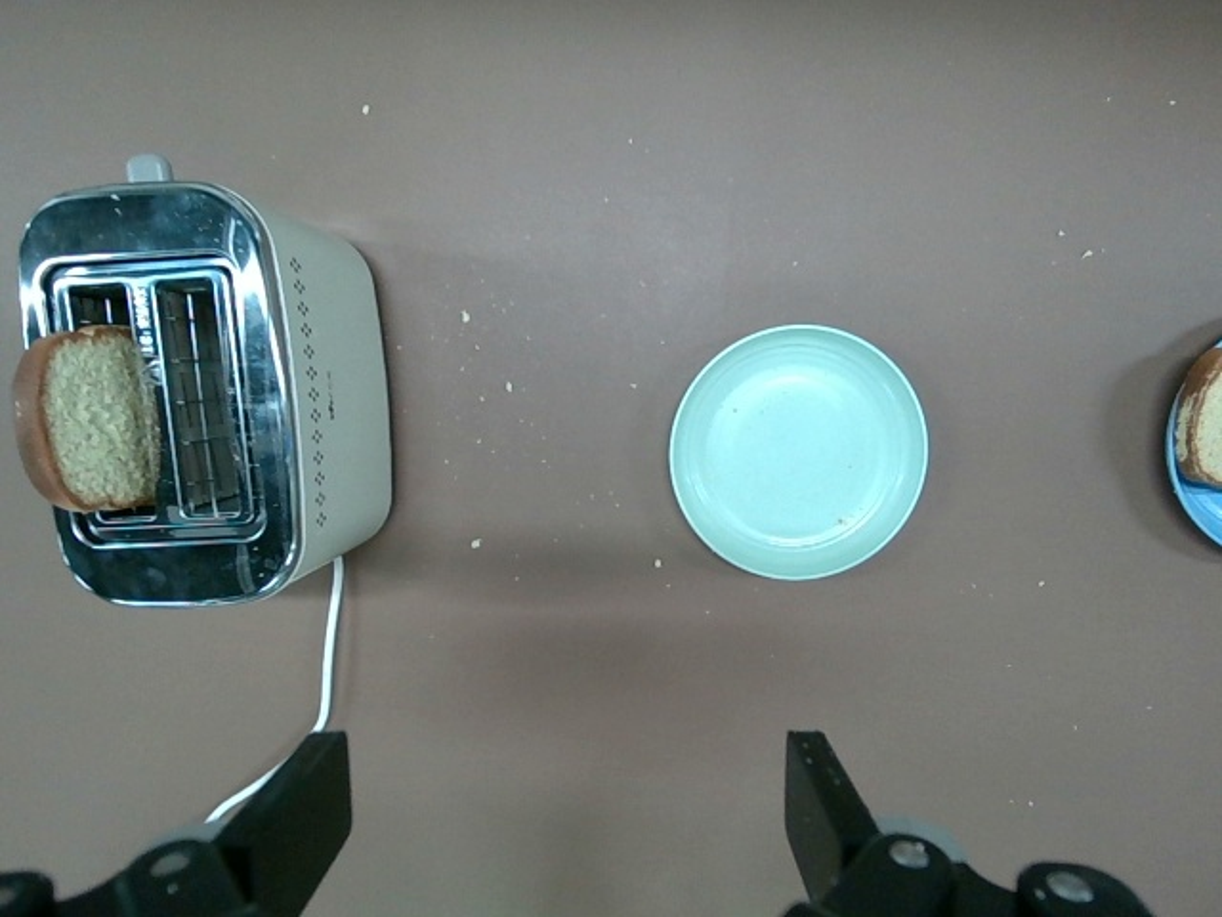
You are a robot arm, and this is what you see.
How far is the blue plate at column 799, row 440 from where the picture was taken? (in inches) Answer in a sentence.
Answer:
The camera sees the blue plate at column 799, row 440 at a depth of 23.0 inches.
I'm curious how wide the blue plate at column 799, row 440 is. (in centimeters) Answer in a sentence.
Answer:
Measured across, the blue plate at column 799, row 440 comes to 19.7 centimeters.
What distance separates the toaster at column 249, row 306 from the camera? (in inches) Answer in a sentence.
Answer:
The z-distance from the camera to the toaster at column 249, row 306 is 16.4 inches.
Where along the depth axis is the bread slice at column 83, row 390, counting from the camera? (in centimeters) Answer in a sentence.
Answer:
From the viewpoint of this photo, the bread slice at column 83, row 390 is 40.8 centimeters away.
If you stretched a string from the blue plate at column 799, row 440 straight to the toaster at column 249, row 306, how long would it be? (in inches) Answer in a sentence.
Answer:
The distance from the blue plate at column 799, row 440 to the toaster at column 249, row 306 is 15.6 inches.
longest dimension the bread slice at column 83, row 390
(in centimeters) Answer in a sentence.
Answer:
The overall length of the bread slice at column 83, row 390 works out to 9.9 centimeters.
